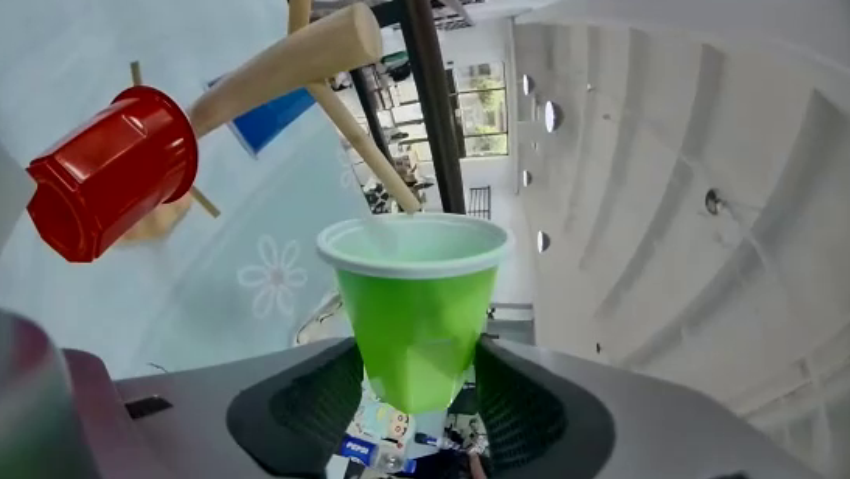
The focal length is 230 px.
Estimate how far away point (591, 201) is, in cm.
441.8
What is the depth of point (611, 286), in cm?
394.7
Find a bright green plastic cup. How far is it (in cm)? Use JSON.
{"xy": [415, 277], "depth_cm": 7.7}
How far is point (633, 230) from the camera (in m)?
3.250
